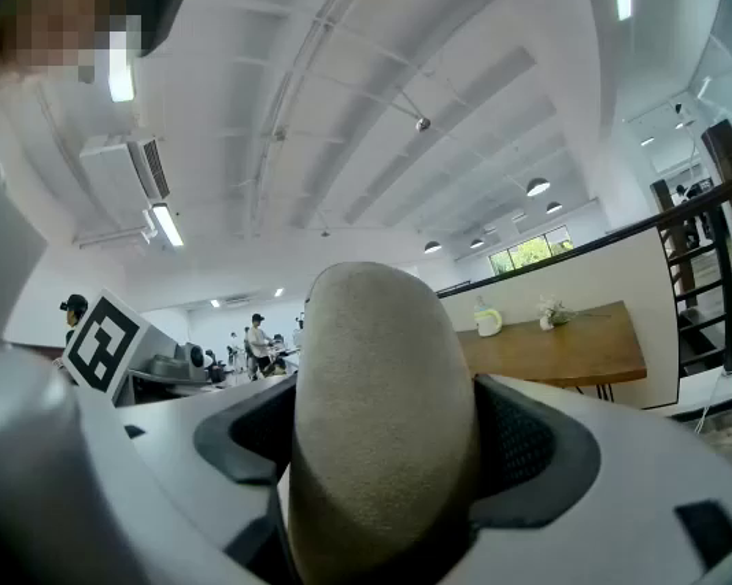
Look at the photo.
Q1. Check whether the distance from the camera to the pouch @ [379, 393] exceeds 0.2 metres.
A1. no

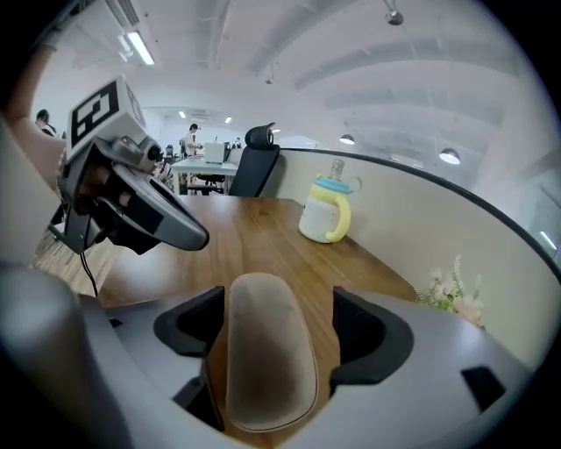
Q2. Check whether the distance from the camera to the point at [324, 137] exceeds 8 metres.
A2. no

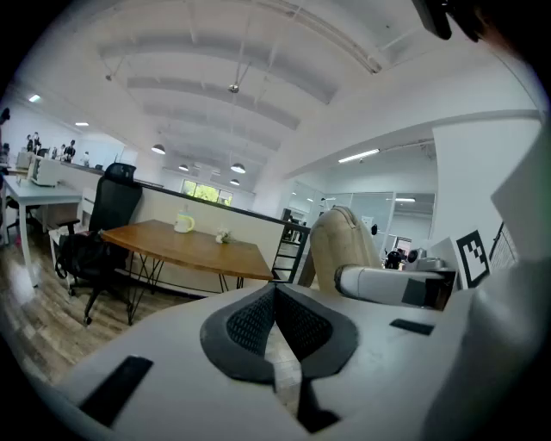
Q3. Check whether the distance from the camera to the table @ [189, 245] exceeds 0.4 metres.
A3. yes

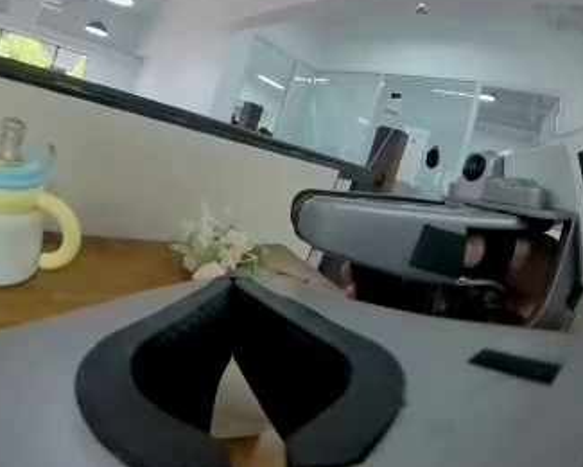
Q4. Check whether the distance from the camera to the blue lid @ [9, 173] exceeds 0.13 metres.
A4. yes

